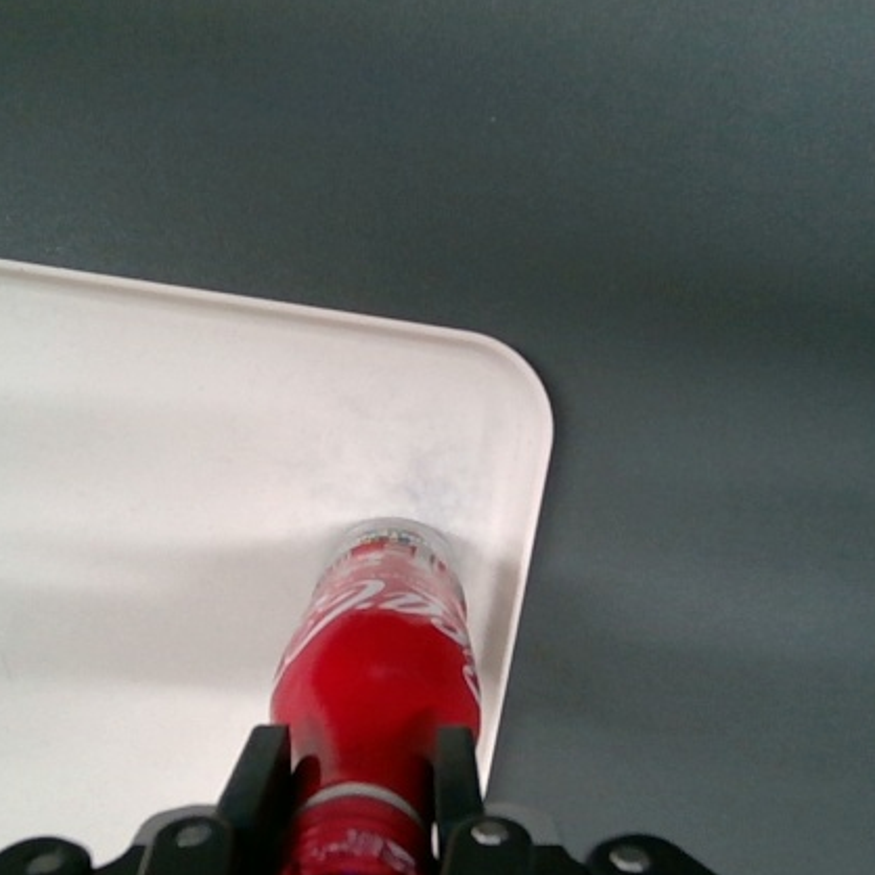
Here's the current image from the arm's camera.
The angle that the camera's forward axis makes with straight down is 6°.
